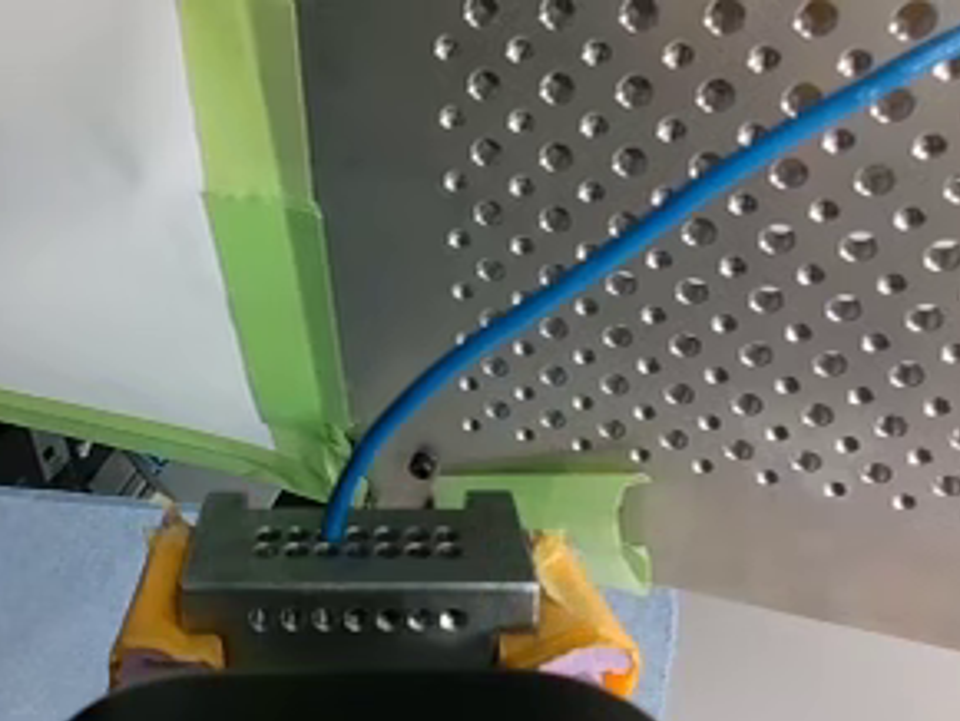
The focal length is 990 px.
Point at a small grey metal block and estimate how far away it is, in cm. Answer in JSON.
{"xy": [398, 600], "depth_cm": 11.5}
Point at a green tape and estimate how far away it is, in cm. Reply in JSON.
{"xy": [564, 504], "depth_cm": 35.7}
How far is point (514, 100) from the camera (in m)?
0.27
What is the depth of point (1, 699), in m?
0.56
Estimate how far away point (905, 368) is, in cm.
28.6
